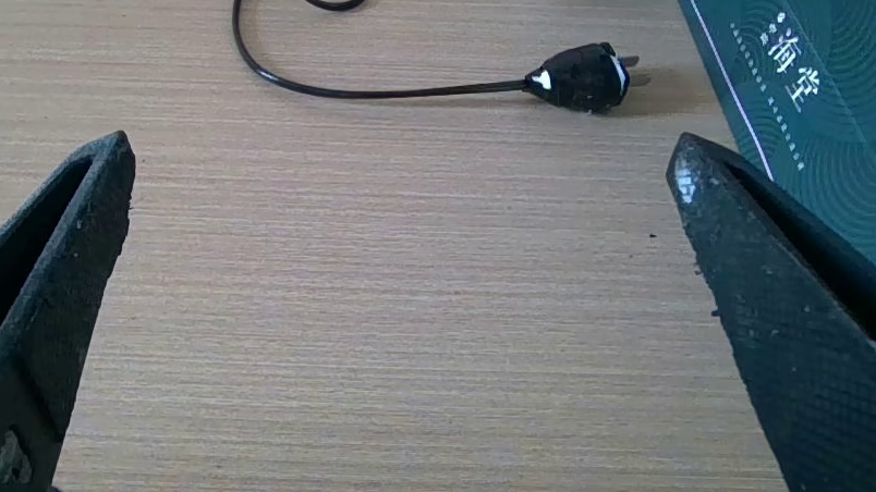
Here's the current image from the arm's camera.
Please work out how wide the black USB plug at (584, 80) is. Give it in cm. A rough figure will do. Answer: 3 cm
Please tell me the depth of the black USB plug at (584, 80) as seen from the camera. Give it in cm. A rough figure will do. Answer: 34 cm
